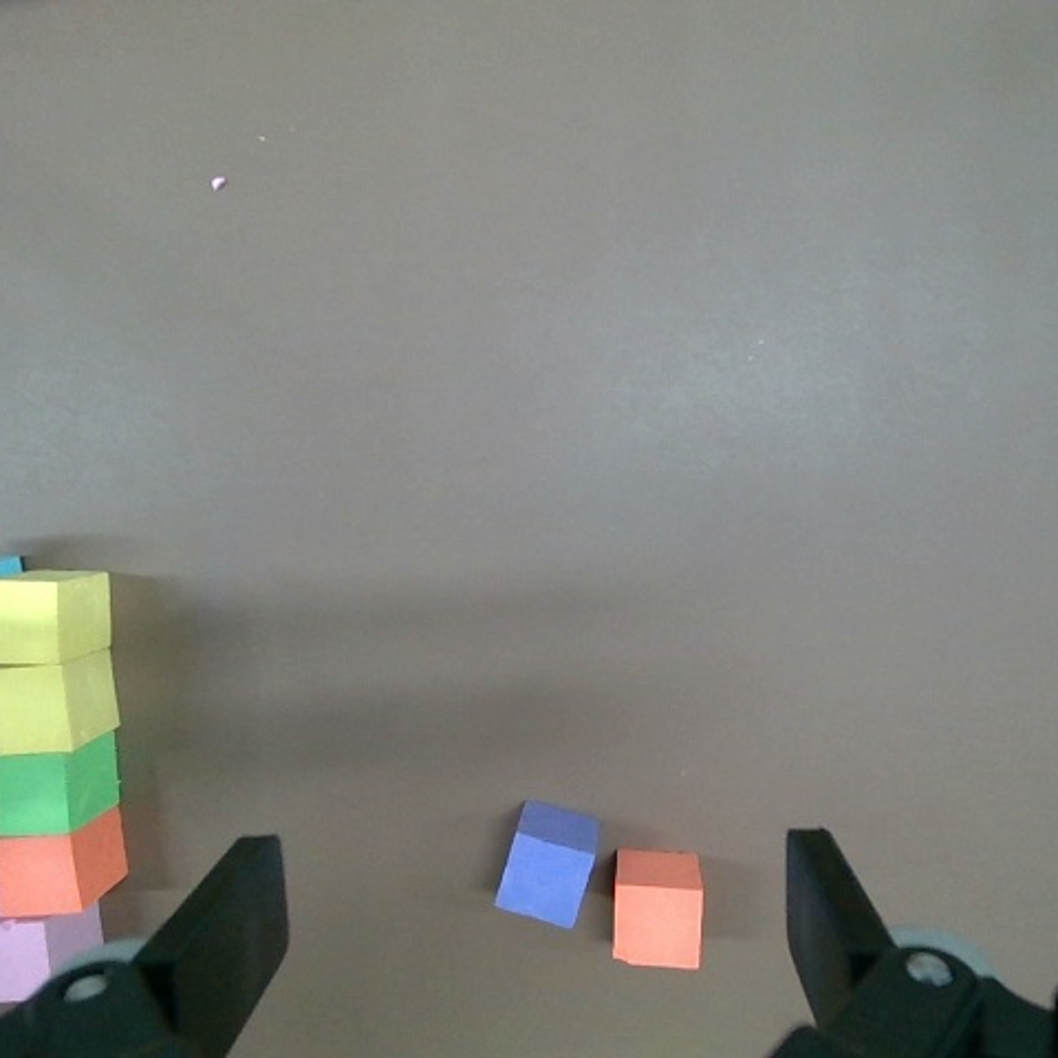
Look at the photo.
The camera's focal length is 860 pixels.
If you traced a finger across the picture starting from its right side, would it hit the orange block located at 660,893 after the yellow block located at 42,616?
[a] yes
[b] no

[b] no

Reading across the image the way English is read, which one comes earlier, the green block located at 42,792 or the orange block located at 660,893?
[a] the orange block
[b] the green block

[b] the green block

